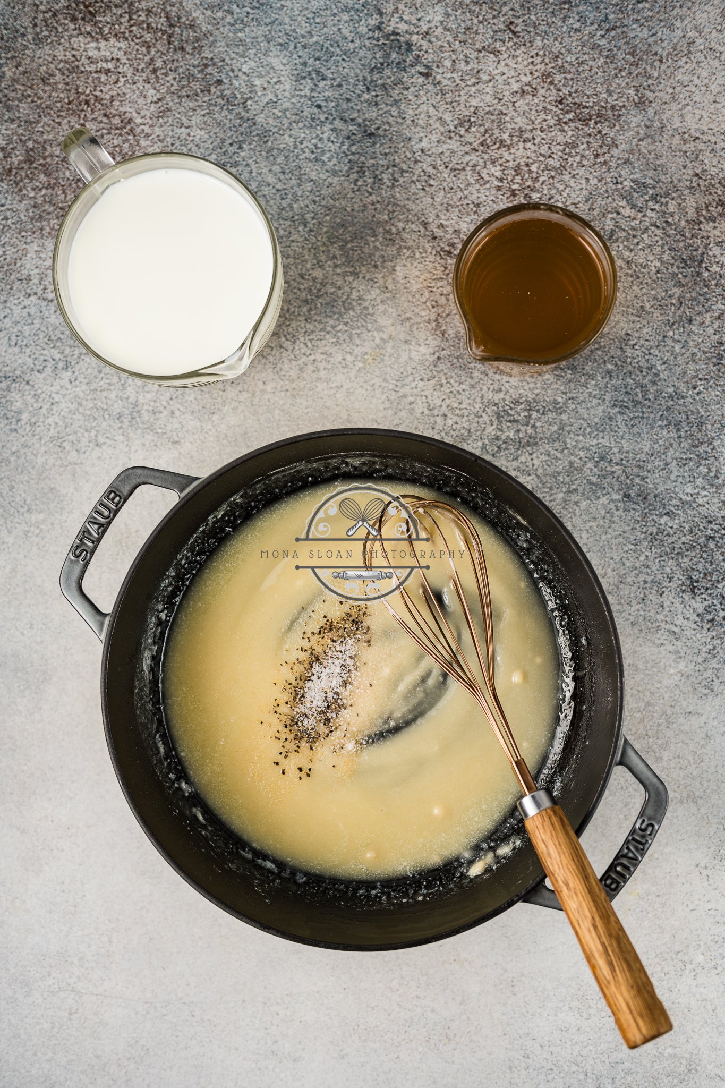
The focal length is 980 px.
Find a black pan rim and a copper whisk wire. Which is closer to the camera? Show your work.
Black pan rim: at (465, 457), depth ≈ 46.6 cm
Copper whisk wire: at (438, 621), depth ≈ 52.0 cm
Compare the depths: 46.6 < 52.0
Answer: black pan rim
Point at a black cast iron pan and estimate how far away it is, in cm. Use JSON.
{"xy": [248, 864], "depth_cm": 53.0}
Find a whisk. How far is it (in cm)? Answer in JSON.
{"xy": [536, 804], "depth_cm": 41.5}
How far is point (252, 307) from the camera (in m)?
0.485
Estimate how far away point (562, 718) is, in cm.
52.8
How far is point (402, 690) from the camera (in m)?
0.520
